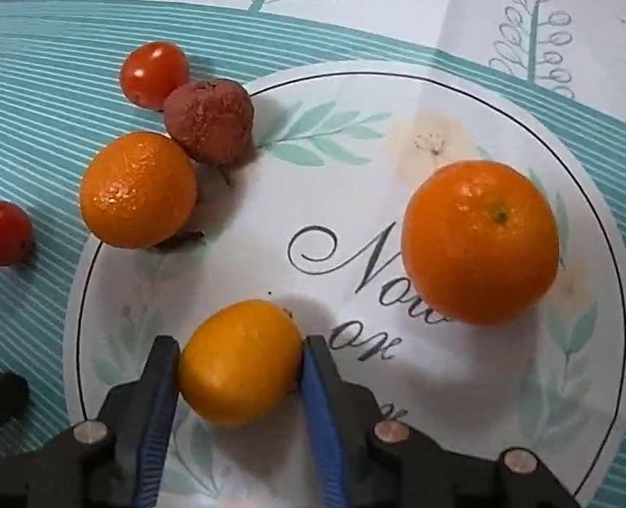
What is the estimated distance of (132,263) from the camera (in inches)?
5.74

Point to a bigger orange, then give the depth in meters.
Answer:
(480, 240), 0.102 meters

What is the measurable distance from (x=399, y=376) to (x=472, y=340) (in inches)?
0.97

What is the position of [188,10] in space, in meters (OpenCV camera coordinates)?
(-0.057, -0.120, 0.186)

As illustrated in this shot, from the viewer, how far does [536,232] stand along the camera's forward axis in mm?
101

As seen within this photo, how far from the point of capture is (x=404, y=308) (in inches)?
5.19

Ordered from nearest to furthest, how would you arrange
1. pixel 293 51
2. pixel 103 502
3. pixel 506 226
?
pixel 103 502 < pixel 506 226 < pixel 293 51

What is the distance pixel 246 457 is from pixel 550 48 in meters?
0.196

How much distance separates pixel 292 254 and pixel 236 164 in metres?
0.040

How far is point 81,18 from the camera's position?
19.8cm

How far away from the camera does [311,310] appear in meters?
0.134

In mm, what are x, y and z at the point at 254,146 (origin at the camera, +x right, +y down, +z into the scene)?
(-21, -39, 155)

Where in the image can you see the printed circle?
[596, 458]

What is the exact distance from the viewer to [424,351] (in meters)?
0.127

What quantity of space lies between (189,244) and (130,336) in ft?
0.124

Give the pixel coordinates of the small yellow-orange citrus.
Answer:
[240,361]

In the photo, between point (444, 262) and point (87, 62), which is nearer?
point (444, 262)

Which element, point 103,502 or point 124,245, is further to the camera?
point 124,245

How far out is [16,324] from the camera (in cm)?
14.3

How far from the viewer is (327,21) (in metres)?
0.172
